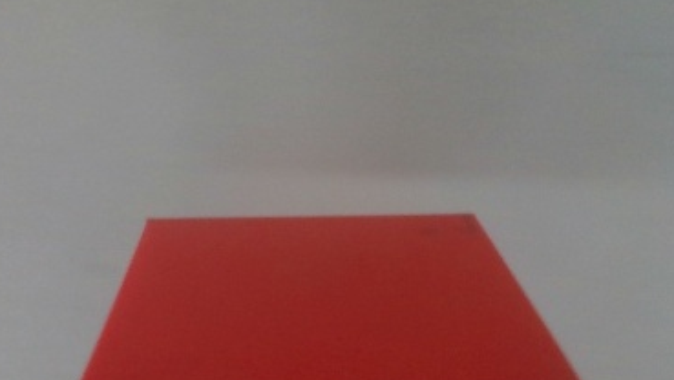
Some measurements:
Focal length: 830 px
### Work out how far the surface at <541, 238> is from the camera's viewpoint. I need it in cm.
17.7 cm

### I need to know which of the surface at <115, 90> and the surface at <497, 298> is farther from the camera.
the surface at <115, 90>

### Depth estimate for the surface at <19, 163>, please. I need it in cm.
17.0 cm

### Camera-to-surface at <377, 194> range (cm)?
17.3 cm

